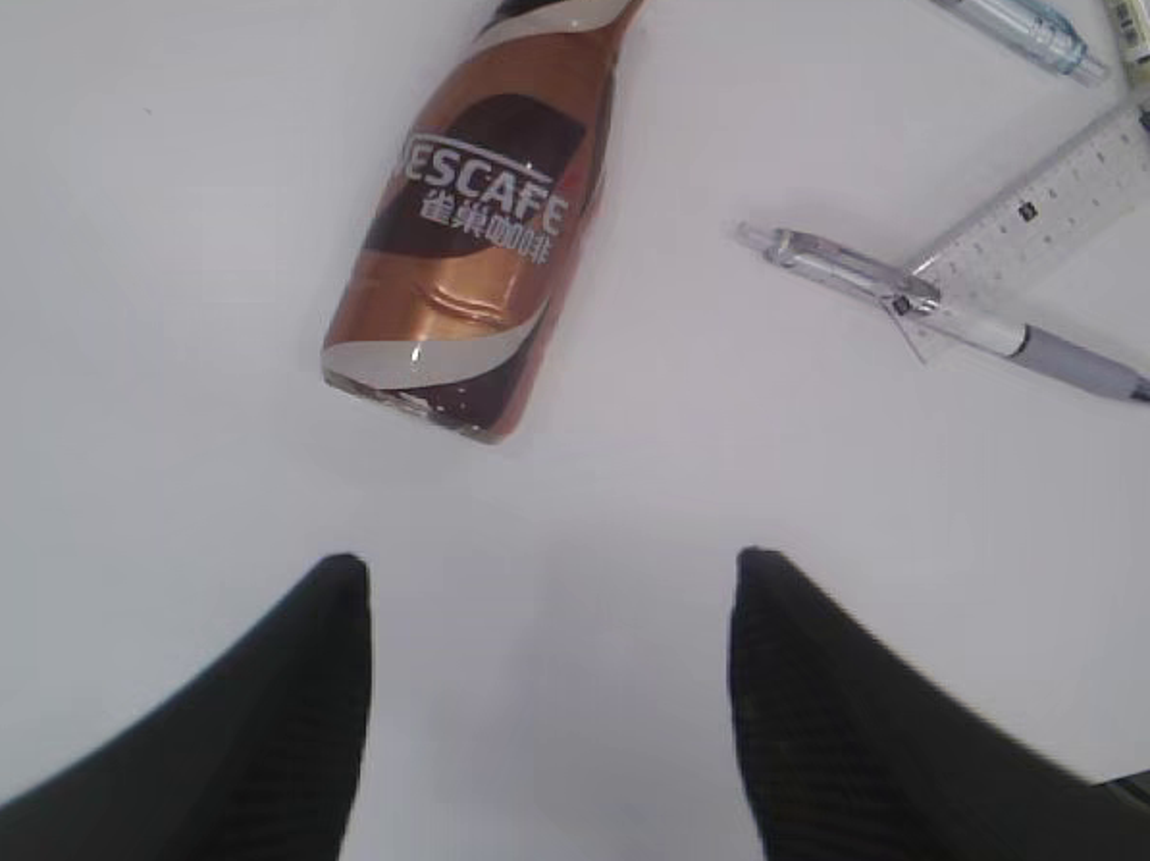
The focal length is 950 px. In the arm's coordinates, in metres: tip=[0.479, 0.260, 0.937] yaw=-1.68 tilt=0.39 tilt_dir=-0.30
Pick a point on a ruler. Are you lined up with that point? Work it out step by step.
Ruler: pixel (1093, 182)
Spot straight below the gripper: (501, 479)
Error right in the picture ≈ 0.185 m
Error up in the picture ≈ 0.095 m
Picture right, in the arm's axes = (cos(yaw), sin(yaw)) = (cos(-1.68), sin(-1.68)) = (-0.109, -0.994)
Picture up, in the arm's axes = (-sin(yaw), cos(yaw)) = (0.994, -0.109)
Move = error right * picture right + error up * picture up = 0.185 * (-0.109, -0.994) + 0.095 * (0.994, -0.109) = (0.074, -0.194) m
Target = tip + move = (0.479, 0.260) + (0.074, -0.194) = (0.553, 0.066) m
Distance to move = sqrt(0.074^2 + (-0.194)^2) = 0.208 m
Lined up (within 0.02 m)? 0.208 >= 0.02, so no
